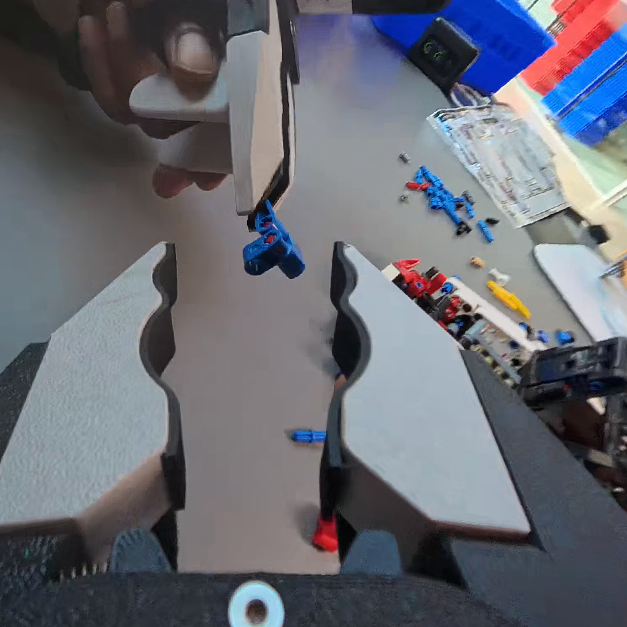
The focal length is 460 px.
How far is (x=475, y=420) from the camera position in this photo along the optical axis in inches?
3.22

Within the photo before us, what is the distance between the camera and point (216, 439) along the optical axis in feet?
0.614

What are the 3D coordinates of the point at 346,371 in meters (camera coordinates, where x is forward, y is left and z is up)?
(0.113, -0.006, -0.014)

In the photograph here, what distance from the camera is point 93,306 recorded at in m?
0.098

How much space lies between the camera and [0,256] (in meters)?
0.170

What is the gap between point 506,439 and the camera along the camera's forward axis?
0.079 metres

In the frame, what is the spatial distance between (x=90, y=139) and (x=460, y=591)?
0.254m

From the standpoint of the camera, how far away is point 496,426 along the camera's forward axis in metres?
0.081

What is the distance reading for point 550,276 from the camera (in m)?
0.474

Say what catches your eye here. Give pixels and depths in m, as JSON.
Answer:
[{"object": "instruction booklet", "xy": [495, 156], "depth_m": 0.557}]

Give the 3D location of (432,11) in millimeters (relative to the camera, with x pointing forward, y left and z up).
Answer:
(231, -56, 150)

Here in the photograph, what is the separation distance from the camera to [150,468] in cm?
6.8
